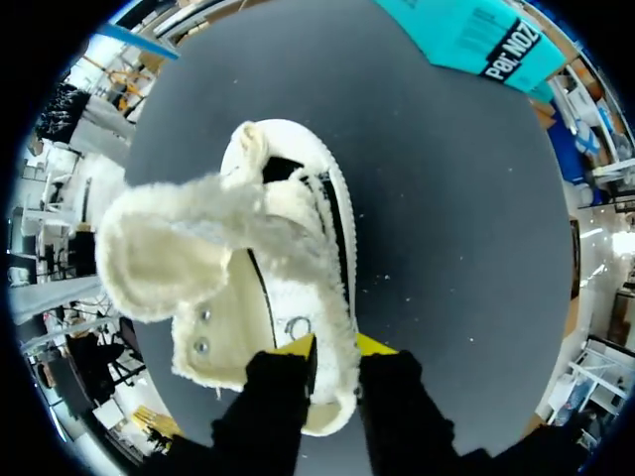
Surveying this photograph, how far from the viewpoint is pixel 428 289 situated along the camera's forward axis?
0.17 m

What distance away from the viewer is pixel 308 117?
6.77 inches

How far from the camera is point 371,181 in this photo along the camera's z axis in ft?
0.56

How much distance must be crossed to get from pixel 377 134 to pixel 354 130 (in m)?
0.02

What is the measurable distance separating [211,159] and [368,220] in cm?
17.4

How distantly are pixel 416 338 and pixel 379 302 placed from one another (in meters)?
0.05

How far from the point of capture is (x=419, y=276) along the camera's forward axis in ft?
0.55

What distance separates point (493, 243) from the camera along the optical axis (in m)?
0.16

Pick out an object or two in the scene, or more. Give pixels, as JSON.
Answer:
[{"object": "shoe", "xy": [269, 269]}, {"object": "shoebox", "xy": [486, 41]}, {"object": "fleecy tongue", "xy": [170, 249]}]

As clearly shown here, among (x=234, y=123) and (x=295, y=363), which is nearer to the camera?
(x=295, y=363)

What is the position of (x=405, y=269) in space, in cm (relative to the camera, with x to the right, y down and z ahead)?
(6.3, 1.3, 16.9)

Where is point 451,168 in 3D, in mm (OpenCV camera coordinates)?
(117, -83, 165)

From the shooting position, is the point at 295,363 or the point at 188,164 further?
the point at 188,164

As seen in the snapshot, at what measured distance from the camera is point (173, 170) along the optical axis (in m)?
0.18

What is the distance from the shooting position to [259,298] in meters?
0.15

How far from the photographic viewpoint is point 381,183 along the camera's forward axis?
169 mm

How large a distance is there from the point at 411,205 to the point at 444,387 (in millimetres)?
196
